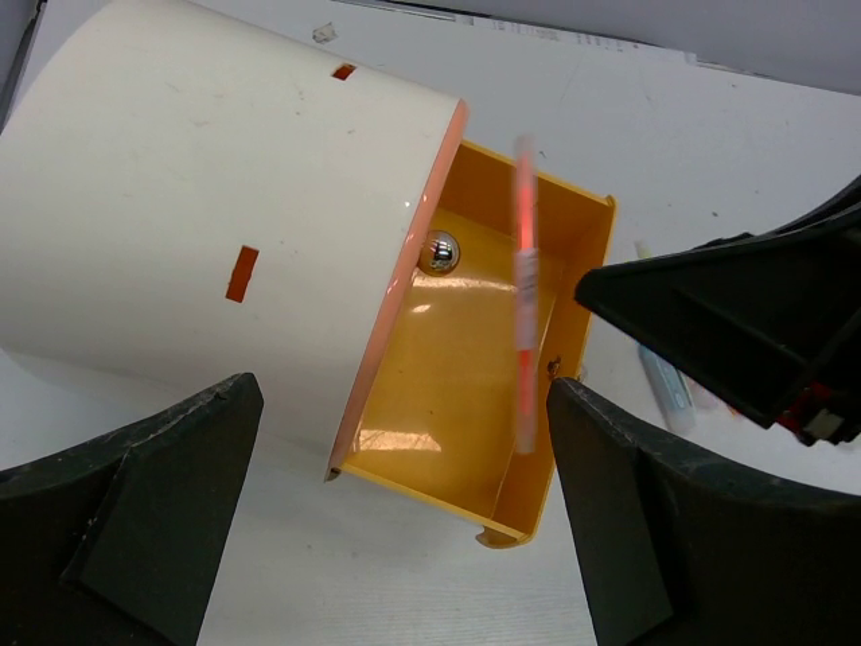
does the gripper's pointing line pass within 0.03 metres of the brass knob
Write 1 for yes and 0 for no.
=> 0
How much space is there between your fingertips and the cylinder?
=> 0.119 metres
sideways offset the drawer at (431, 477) vs gripper
=> 0.012 metres right
